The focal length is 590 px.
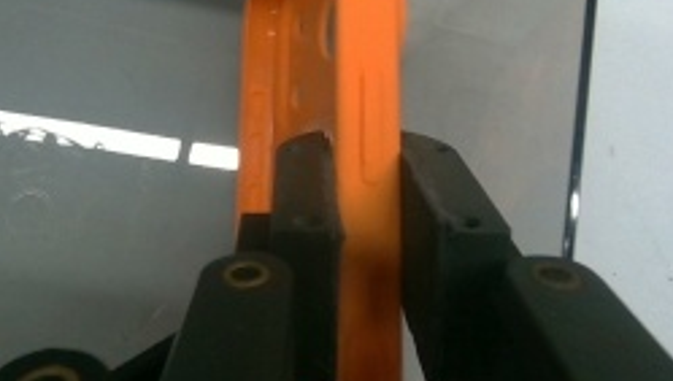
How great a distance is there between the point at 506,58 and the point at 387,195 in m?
0.12

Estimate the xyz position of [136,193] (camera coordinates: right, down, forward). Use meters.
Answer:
(-0.055, 0.001, 0.158)

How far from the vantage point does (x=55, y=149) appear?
155mm

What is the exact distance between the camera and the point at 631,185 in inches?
7.57

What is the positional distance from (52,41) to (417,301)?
13.0cm

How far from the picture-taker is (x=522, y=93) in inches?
7.41

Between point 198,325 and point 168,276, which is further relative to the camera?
point 168,276

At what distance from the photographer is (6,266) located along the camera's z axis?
14.9 centimetres

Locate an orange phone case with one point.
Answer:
(331, 33)

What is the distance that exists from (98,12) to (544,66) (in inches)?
5.46

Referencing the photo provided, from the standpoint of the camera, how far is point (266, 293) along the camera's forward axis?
0.07 metres

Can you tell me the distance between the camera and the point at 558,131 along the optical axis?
7.44 inches

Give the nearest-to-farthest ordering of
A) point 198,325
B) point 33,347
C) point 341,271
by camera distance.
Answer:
point 198,325
point 341,271
point 33,347

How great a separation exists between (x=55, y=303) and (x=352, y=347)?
100 mm

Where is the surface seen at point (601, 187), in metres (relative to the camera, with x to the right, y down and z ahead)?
(0.084, -0.001, 0.190)

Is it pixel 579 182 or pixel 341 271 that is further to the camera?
pixel 579 182

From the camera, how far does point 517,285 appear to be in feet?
0.23

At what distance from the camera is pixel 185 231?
16.0 centimetres
